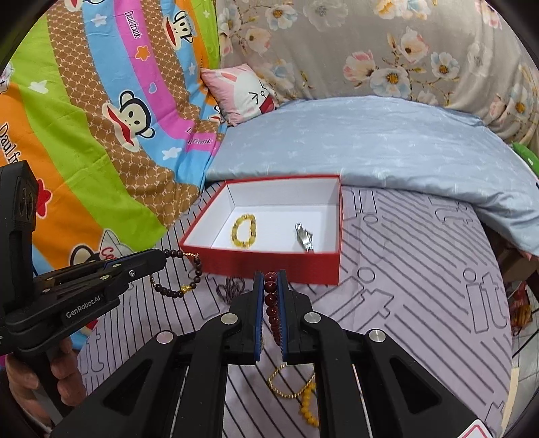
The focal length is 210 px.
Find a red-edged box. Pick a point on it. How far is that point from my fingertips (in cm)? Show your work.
Where the fingertips would meet: pixel (272, 284), depth ≈ 12.9 cm
Red-edged box: pixel (279, 202), depth ≈ 41.6 cm
Forward = object depth - fingertip depth = 41.6 - 12.9 = 28.7 cm
Right of the fingertips ≈ 1.7 cm
Down from the fingertips ≈ -8.4 cm
Distance = √(forward² + right² + down²) = √(28.7² + 1.7² + (-8.4)²) = 30.0 cm
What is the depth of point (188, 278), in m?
0.322
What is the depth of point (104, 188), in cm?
34.5
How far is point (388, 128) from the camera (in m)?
0.576
